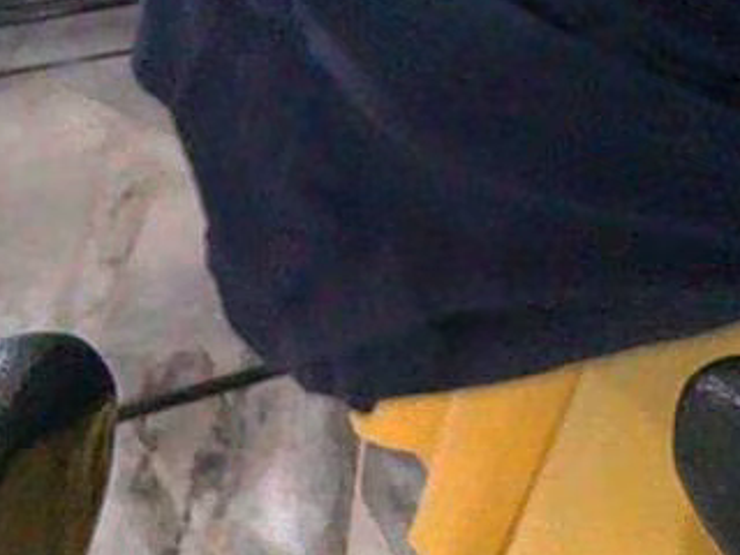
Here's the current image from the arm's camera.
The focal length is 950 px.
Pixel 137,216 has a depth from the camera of 111.8 cm.
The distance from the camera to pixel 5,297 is 102.1 cm.
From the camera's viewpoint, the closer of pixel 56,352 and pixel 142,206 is pixel 56,352.
